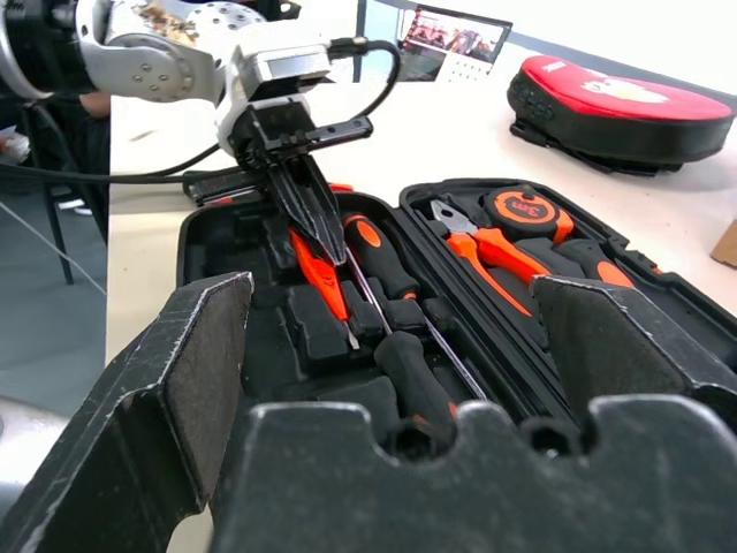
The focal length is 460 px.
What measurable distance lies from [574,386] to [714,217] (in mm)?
479

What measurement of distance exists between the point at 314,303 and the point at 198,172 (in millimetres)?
201

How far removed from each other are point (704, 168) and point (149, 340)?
67.4 centimetres

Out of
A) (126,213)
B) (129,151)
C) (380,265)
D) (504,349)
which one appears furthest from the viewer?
(129,151)

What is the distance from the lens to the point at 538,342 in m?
0.23

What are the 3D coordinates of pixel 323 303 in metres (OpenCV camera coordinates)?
(-0.020, 0.016, 0.242)

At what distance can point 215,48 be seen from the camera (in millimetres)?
271

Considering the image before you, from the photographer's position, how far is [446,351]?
0.735ft

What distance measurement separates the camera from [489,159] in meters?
0.51

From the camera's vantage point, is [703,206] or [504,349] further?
[703,206]

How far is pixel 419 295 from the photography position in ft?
0.85

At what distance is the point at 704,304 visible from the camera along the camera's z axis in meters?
0.28

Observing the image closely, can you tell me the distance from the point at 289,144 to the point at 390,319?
112 mm

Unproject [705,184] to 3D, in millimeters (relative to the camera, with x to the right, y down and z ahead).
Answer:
(390, -101, 508)

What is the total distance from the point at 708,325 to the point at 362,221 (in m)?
0.22

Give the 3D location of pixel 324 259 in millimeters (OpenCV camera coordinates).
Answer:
(-22, -8, 263)

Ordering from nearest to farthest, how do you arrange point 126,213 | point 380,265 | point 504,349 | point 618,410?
point 618,410, point 504,349, point 380,265, point 126,213

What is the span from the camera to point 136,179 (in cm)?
36.1

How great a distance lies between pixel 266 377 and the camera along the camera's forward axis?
0.716 feet

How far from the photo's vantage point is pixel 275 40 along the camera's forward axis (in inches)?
8.98

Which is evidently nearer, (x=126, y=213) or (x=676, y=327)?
(x=676, y=327)

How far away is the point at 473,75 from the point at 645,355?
3.159 feet

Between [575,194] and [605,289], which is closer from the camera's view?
[605,289]
